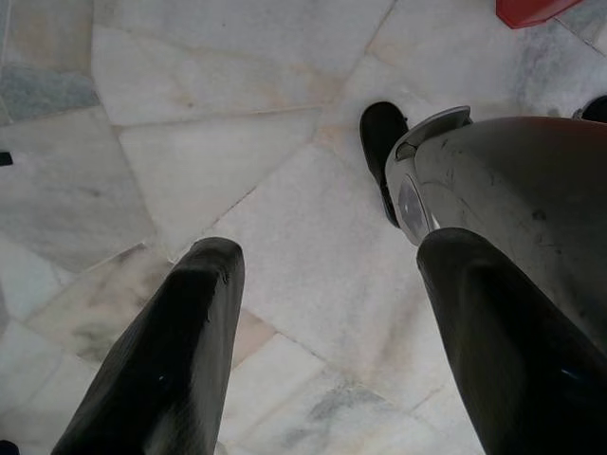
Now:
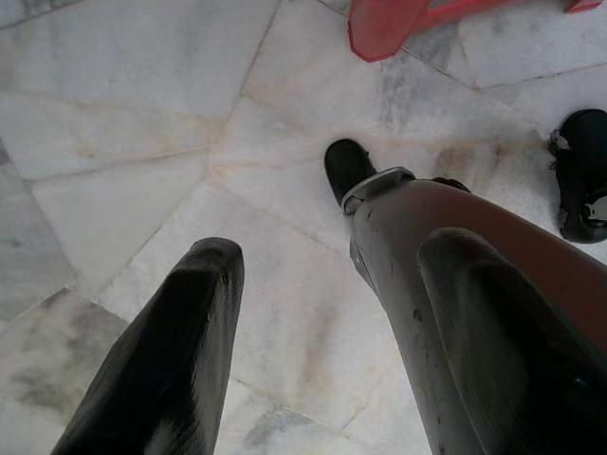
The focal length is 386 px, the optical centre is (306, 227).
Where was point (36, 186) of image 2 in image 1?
[125, 133]
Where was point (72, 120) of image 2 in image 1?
[174, 63]
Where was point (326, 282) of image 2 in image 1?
hidden
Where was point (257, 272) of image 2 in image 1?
[353, 244]
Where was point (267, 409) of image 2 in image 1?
[338, 384]
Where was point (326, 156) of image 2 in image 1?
hidden
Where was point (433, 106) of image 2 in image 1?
[571, 85]
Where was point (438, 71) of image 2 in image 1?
[587, 44]
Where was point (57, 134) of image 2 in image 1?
[155, 76]
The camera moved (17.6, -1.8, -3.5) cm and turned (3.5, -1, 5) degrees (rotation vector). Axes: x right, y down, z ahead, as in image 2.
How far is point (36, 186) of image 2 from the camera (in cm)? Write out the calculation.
In image 1: (125, 133)
Lens distortion: small
Corrected for the turn = (125, 133) rotated by (-3.5, 1, -5) degrees = (129, 174)
Shift in x = 129 - 36 = 93 px
Pixels from centre = 129 - 306 = -177 px
Depth = (focal length × move right - pixels from centre × move ahead) / shift = (386 × 17.6 - (-177) × (-3.5)) / 93 = (6793.6 - 619.5) / 93 = 6174.1 / 93 = 66.4 cm
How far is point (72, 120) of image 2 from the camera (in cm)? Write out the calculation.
In image 1: (174, 63)
Lens distortion: small
Corrected for the turn = (174, 63) rotated by (-3.5, 1, -5) degrees = (172, 102)
Shift in x = 172 - 72 = 100 px
Pixels from centre = 172 - 306 = -134 px
Depth = (focal length × move right - pixels from centre × move ahead) / shift = (386 × 17.6 - (-134) × (-3.5)) / 100 = (6793.6 - 469) / 100 = 6324.6 / 100 = 63.2 cm
